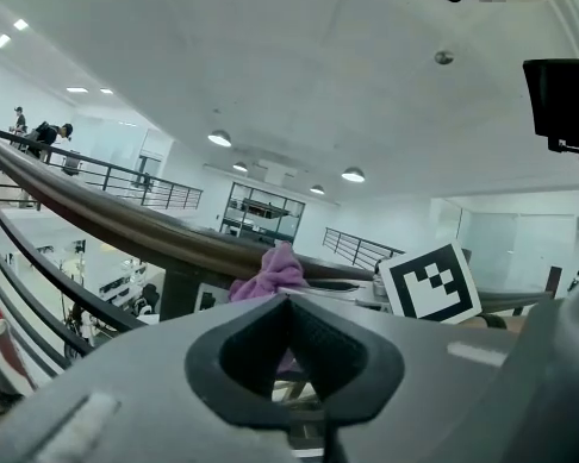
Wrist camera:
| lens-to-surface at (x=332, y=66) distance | 220 centimetres |
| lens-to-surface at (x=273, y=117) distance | 418 centimetres |
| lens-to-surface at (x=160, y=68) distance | 199 centimetres |
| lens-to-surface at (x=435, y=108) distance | 228 centimetres |
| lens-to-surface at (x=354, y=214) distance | 645 centimetres |
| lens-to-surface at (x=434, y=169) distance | 277 centimetres |
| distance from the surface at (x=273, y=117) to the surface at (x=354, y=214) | 437 centimetres |
